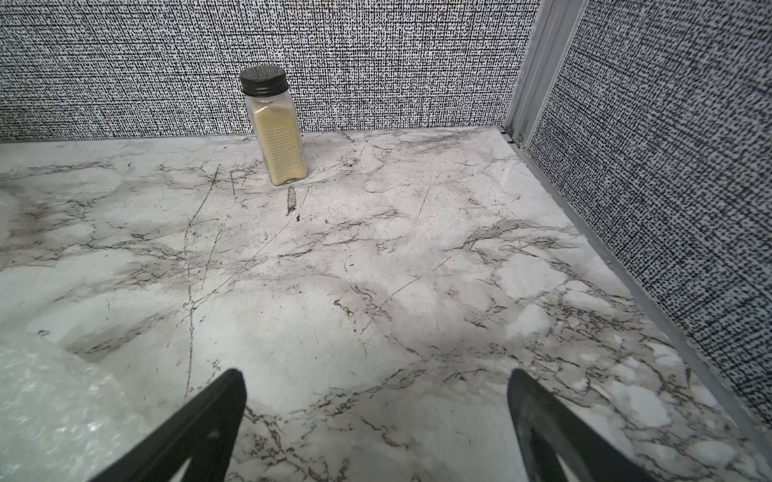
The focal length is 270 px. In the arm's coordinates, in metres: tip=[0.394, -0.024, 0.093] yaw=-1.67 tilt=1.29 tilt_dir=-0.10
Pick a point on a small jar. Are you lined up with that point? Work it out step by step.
Small jar: pixel (272, 111)
Where the gripper would land if lowered straight down: (378, 447)
Offset right in the image ≈ -0.103 m
Offset up in the image ≈ 0.230 m
Image right, in the arm's axes = (cos(yaw), sin(yaw)) = (cos(-1.67), sin(-1.67)) = (-0.099, -0.995)
Image up, in the arm's axes = (-sin(yaw), cos(yaw)) = (0.995, -0.099)
Move = offset right × image right + offset up × image up = -0.103 × (-0.099, -0.995) + 0.230 × (0.995, -0.099) = (0.239, 0.080) m
New position = tip + move = (0.394, -0.024) + (0.239, 0.080) = (0.633, 0.056) m
Length of the move = √(0.239² + 0.080²) = 0.252 m
Lined up (within 0.02 m)? 0.252 ≥ 0.02, so no
